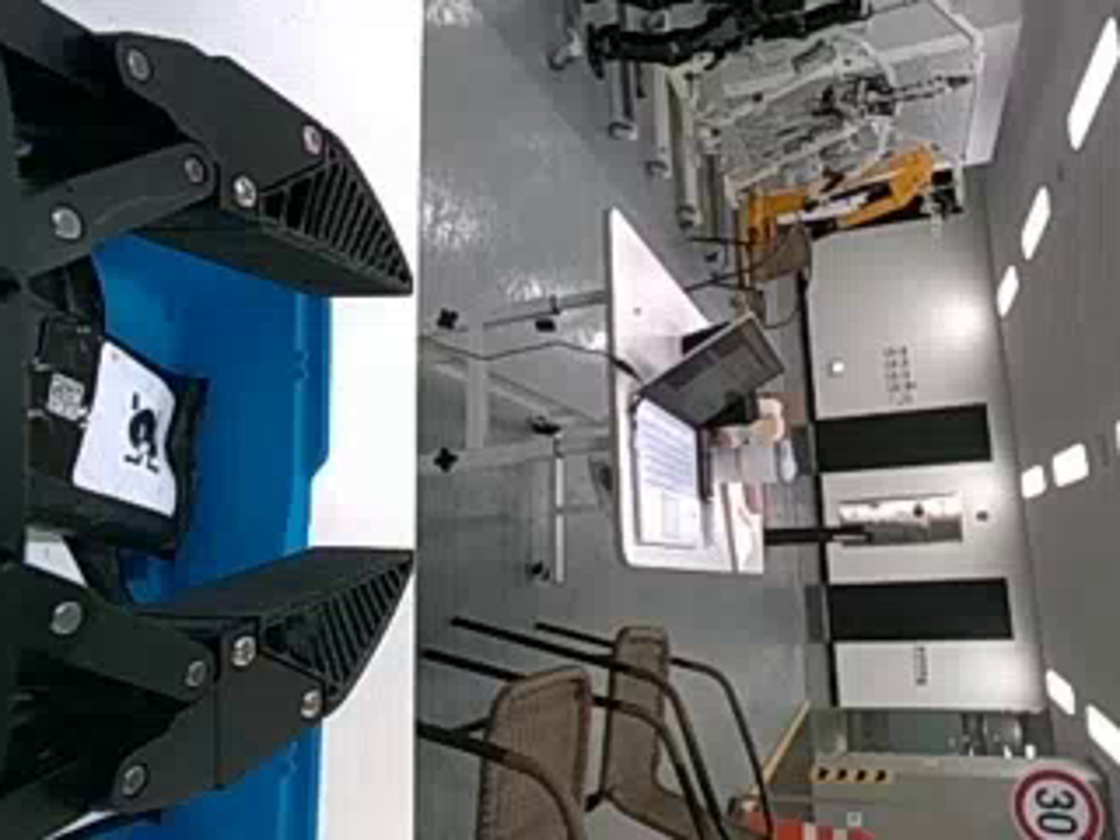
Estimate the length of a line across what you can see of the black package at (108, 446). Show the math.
True size: about 7.5 cm
Edge pixels: (91, 541), (126, 352)
Size in pixels = sqrt((126 - 91)^2 + (541 - 352)^2) = 192 px
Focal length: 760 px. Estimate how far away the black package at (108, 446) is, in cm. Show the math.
Distance = focal length * true size / size in pixels = 760 * 7.5 / 192 = 29.7 cm
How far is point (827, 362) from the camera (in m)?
7.847
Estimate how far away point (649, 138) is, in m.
4.044
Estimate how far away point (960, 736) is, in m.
7.300
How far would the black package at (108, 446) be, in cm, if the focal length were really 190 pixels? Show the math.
Distance = focal length * true size / size in pixels = 190 * 7.5 / 192 = 7.4 cm
